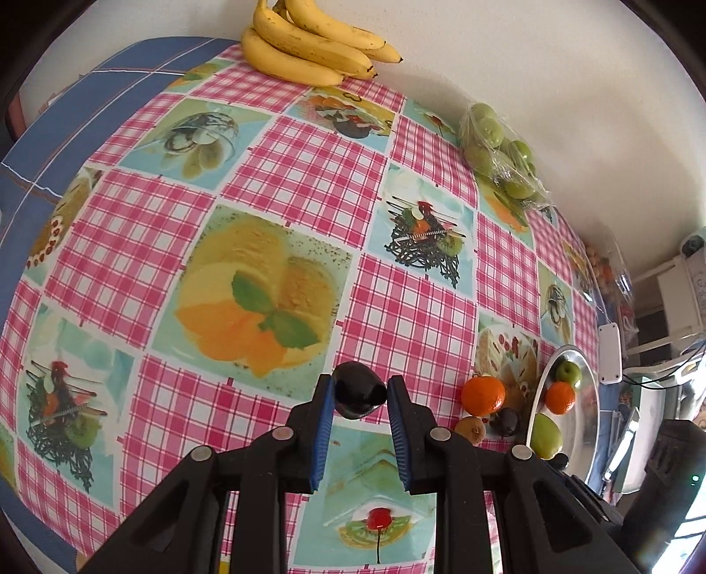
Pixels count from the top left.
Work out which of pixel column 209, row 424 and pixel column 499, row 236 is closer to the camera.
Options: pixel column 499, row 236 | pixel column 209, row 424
pixel column 209, row 424
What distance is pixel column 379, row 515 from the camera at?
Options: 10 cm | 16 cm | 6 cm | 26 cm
16 cm
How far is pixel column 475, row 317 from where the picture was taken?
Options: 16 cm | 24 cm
24 cm
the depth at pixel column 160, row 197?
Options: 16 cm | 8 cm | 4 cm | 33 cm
16 cm
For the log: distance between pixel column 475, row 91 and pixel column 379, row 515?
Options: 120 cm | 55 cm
55 cm
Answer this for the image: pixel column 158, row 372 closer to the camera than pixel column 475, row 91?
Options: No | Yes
Yes
